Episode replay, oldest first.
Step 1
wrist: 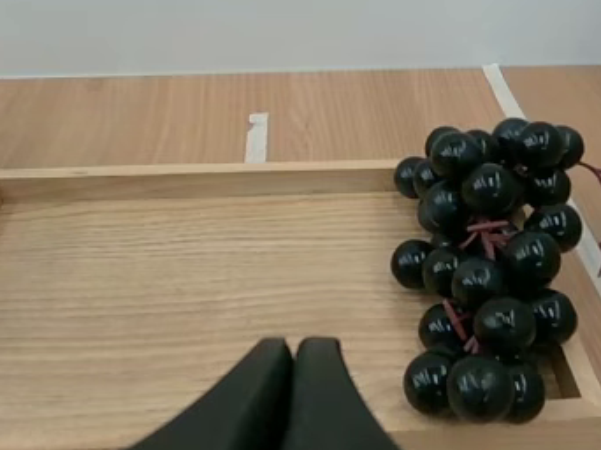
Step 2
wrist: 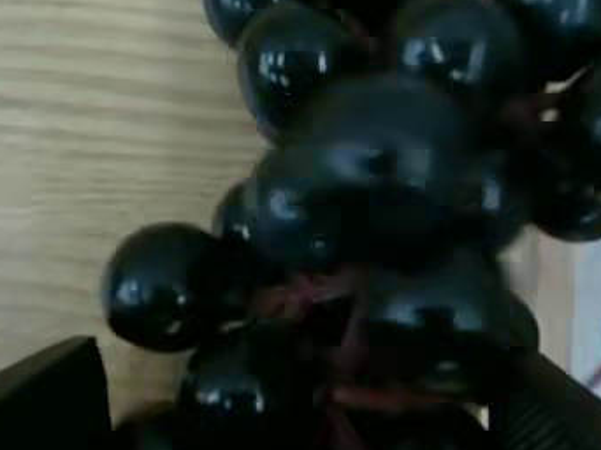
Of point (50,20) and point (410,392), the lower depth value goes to point (410,392).
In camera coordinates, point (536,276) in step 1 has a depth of 23.8 centimetres.
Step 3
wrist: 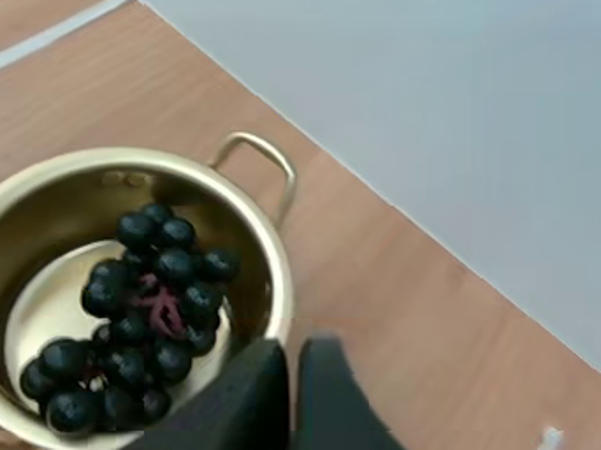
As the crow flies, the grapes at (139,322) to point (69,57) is 26.9 centimetres.
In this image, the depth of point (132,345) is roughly 35.0 centimetres.
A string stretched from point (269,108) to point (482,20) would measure 21.7 centimetres.
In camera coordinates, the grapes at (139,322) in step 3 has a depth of 35.2 centimetres.
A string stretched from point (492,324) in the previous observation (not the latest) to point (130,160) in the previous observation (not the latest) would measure 7.8 centimetres.
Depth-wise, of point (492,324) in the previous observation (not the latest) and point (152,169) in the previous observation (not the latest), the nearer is point (492,324) in the previous observation (not the latest).
